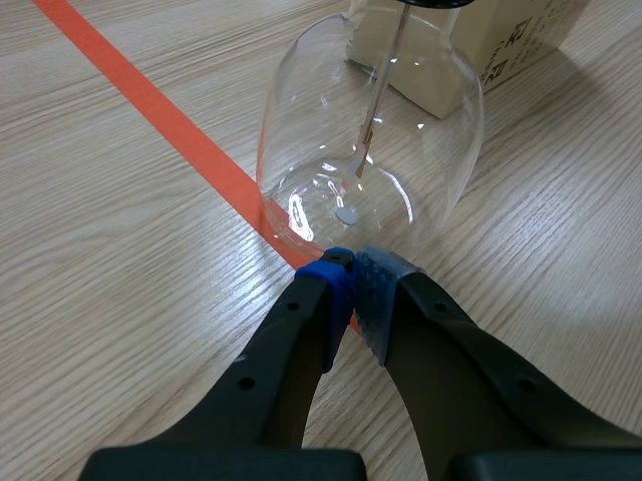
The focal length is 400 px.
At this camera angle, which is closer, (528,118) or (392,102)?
(392,102)

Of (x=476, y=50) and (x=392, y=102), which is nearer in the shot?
(x=392, y=102)

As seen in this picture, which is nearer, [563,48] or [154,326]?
[154,326]

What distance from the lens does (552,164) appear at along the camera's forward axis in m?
0.253

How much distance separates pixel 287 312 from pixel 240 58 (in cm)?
23.7

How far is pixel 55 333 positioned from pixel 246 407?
139 millimetres

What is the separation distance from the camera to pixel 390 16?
11.2cm

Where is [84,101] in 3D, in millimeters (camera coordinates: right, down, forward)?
(-141, -87, 230)

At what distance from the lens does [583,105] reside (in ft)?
0.957

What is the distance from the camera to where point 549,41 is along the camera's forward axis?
0.981 feet

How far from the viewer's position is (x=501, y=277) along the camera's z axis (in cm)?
20.2

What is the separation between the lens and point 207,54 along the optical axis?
269 millimetres

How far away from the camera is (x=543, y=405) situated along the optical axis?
61 mm

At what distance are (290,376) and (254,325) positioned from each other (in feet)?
0.335

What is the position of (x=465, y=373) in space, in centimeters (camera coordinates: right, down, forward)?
(2.7, 2.4, 7.4)

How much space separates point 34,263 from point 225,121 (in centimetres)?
12.5

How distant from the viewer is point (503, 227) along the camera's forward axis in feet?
0.719

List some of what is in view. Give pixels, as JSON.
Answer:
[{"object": "flask", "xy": [366, 150]}]
